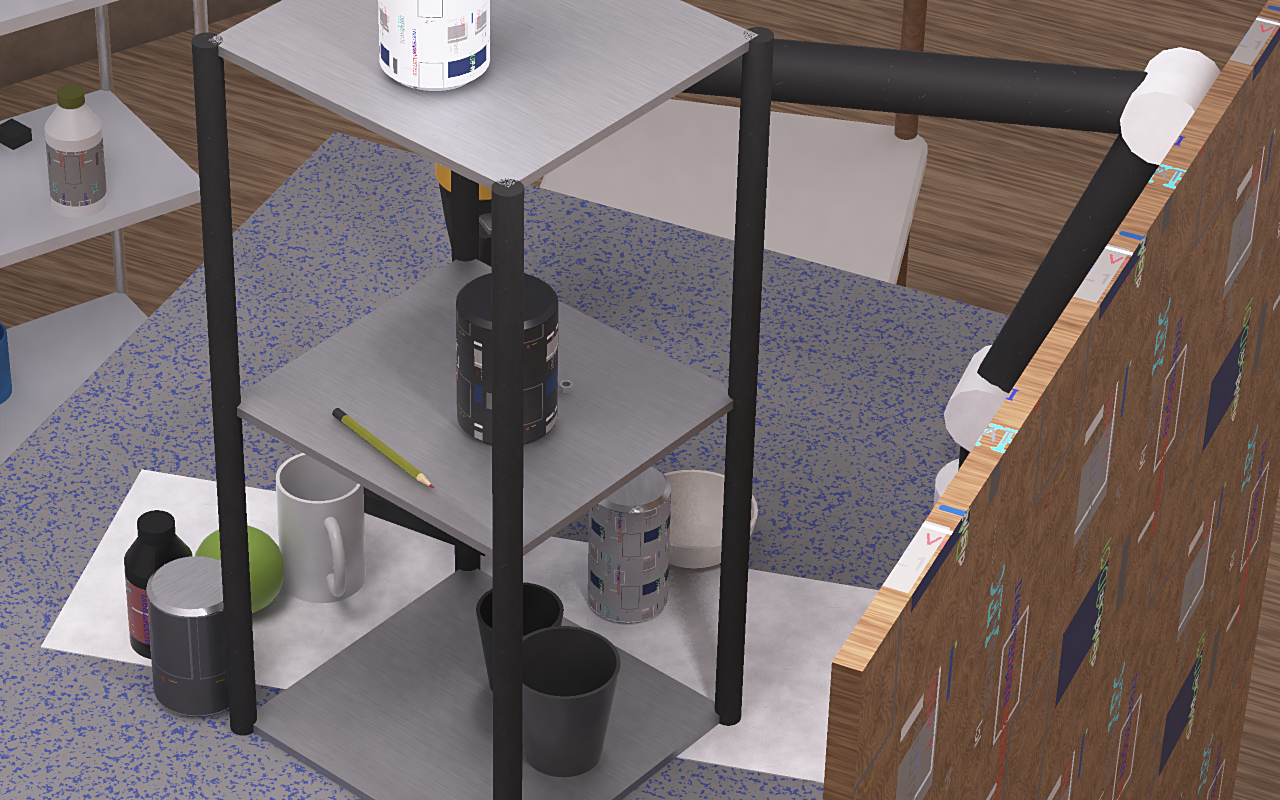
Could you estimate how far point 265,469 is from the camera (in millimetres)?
3284

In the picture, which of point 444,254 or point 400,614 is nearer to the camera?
point 400,614

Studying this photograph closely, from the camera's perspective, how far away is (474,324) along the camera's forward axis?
2726 mm

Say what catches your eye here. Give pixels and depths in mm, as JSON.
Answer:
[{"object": "can", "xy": [480, 358], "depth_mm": 2740}]

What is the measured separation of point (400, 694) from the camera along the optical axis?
3.03m

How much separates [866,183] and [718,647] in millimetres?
1628

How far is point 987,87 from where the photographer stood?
2.99m

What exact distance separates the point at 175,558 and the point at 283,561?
115 millimetres

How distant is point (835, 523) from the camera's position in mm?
3239

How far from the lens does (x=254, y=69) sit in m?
2.62

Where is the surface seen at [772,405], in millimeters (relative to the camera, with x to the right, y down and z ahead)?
(117, 5, 3374)

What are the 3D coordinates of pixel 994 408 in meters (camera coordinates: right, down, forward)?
(0.292, 0.007, 3.142)

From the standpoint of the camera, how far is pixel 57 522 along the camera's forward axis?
3.22m

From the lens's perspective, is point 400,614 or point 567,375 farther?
point 400,614

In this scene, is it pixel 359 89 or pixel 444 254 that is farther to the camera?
pixel 444 254

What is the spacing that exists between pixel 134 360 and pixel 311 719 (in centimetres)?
53.0

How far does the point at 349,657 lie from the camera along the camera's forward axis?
3070 mm

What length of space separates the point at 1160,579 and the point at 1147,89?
41.5 cm
